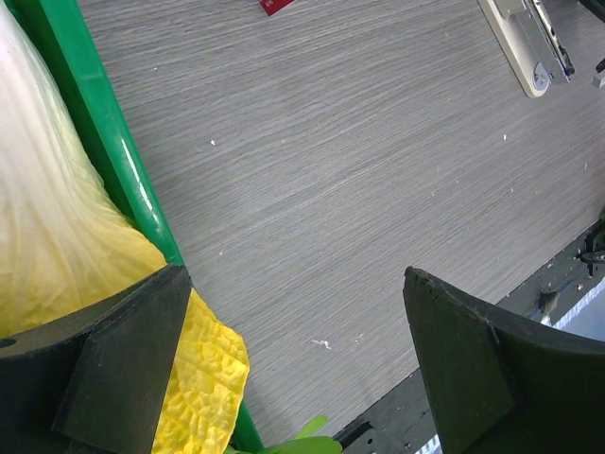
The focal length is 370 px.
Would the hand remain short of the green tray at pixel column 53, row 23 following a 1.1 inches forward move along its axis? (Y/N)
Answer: Y
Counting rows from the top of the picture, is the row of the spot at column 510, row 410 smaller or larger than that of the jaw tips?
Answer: larger
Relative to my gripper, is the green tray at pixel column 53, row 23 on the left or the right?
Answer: left
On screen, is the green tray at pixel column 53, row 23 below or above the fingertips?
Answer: above
